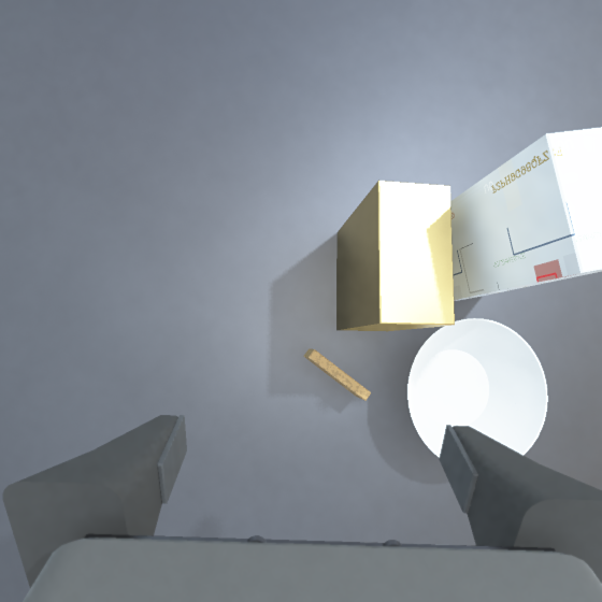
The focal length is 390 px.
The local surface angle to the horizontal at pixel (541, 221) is 90°.
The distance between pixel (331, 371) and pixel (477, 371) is 14.5 centimetres.
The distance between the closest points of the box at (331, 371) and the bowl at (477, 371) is 2.9 centimetres.
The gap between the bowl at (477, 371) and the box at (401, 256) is 1.8 centimetres.
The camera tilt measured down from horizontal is 80°.
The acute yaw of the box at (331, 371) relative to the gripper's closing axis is 35°.
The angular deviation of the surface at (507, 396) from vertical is 35°.
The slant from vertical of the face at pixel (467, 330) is 32°.
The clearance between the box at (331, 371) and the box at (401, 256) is 2.8 centimetres.
